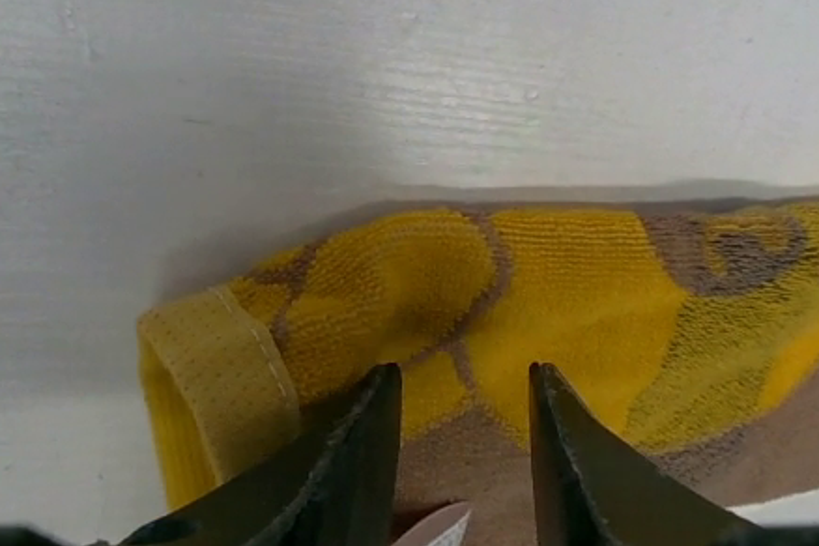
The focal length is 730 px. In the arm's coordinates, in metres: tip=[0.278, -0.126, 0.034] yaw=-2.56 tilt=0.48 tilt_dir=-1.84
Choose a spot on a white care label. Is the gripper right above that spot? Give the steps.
White care label: at (431, 541)
Spot straight below the gripper: (452, 345)
Error right in the picture: about -0.009 m
Error up in the picture: about -0.055 m
Picture right, in the arm's axes = (cos(yaw), sin(yaw)) = (cos(-2.56), sin(-2.56)) = (-0.836, -0.549)
Picture up, in the arm's axes = (-sin(yaw), cos(yaw)) = (0.549, -0.836)
Move = error right * picture right + error up * picture up = -0.009 * (-0.836, -0.549) + (-0.055) * (0.549, -0.836) = (-0.023, 0.051) m
Target = tip + move = (0.278, -0.126) + (-0.023, 0.051) = (0.255, -0.075) m
Length of the move = sqrt((-0.023)^2 + 0.051^2) = 0.056 m
Lined up (within 0.02 m)? 0.056 >= 0.02, so no
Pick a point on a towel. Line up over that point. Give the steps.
Towel: at (801, 344)
Spot straight below the gripper: (452, 345)
Error right in the picture: about 0.105 m
Error up in the picture: about -0.032 m
Picture right, in the arm's axes = (cos(yaw), sin(yaw)) = (cos(-2.56), sin(-2.56)) = (-0.836, -0.549)
Picture up, in the arm's axes = (-sin(yaw), cos(yaw)) = (0.549, -0.836)
Move = error right * picture right + error up * picture up = 0.105 * (-0.836, -0.549) + (-0.032) * (0.549, -0.836) = (-0.105, -0.031) m
Target = tip + move = (0.278, -0.126) + (-0.105, -0.031) = (0.173, -0.157) m
Length of the move = sqrt((-0.105)^2 + (-0.031)^2) = 0.109 m
Lined up to begin with (within 0.02 m)? 0.109 >= 0.02, so no
